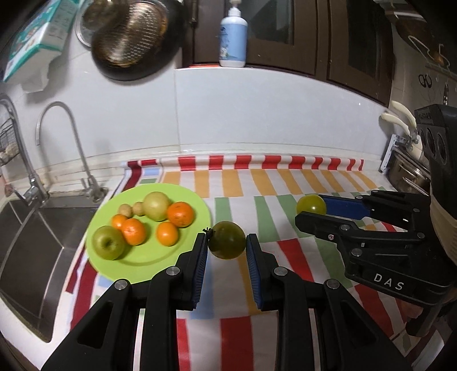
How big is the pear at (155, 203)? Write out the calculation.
Actual size ≈ 4.7 cm
Edge pixels: (151, 219), (160, 191)
Size in pixels = √((160 − 151)² + (219 − 191)²) = 29 px
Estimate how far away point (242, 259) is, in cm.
23.7
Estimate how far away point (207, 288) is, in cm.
20.0
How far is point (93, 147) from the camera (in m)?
0.373
